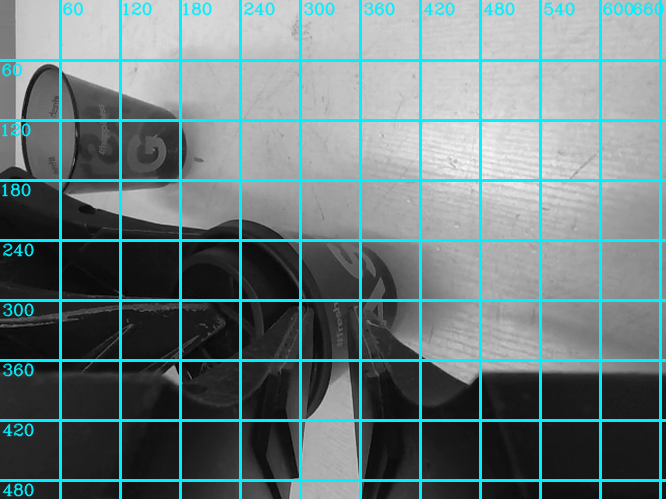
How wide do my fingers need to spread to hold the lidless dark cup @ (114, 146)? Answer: Roughly 2.9 inches.
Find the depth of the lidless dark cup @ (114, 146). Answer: About 10.6 inches from the camera.
